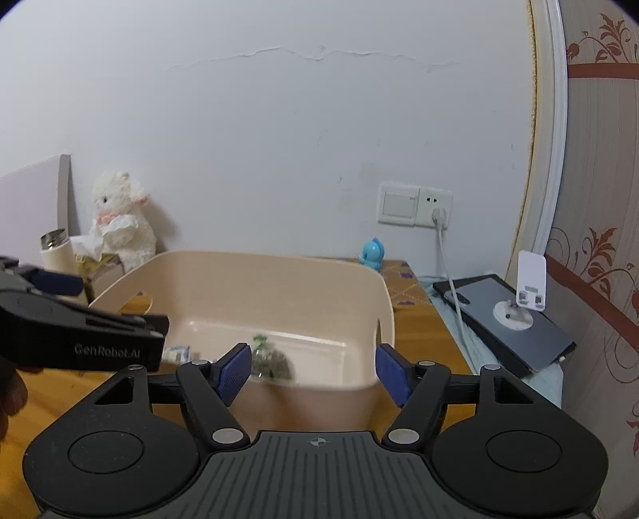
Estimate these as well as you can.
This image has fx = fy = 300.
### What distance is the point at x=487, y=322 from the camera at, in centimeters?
Close to 53 cm.

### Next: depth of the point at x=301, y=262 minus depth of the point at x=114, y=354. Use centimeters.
I'd say 26 cm.

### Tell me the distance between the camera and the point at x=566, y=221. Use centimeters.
Approximately 54 cm.

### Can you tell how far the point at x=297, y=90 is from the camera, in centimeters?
Its depth is about 52 cm.

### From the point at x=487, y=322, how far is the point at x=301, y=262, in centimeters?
Around 41 cm.

